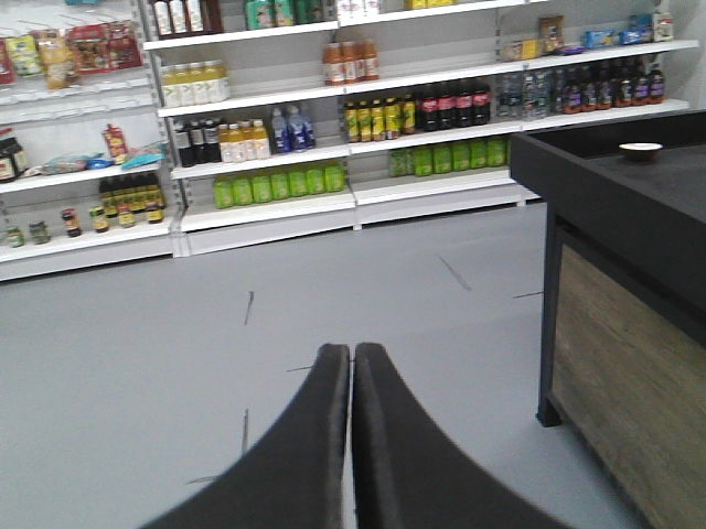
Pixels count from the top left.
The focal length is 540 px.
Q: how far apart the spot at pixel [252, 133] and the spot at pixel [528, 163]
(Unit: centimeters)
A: I'd say 187.3 cm.
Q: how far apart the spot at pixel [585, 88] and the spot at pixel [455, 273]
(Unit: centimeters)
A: I'd say 139.4 cm.
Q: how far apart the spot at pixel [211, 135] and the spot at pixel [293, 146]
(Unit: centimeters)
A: I'd say 42.1 cm.
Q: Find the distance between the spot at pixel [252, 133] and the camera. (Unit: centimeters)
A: That's 274.4 cm.
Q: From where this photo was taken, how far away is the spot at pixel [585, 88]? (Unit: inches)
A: That's 114.6 in.
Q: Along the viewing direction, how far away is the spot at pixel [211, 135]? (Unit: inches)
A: 110.0 in from the camera.
